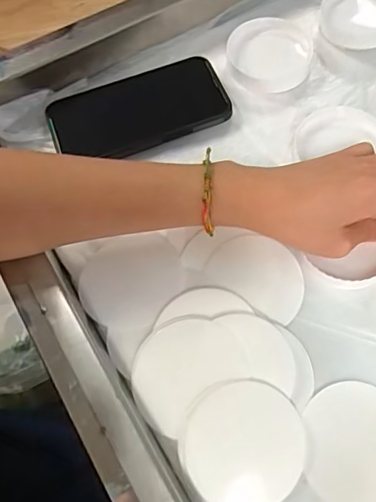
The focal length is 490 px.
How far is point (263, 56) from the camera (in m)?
0.444
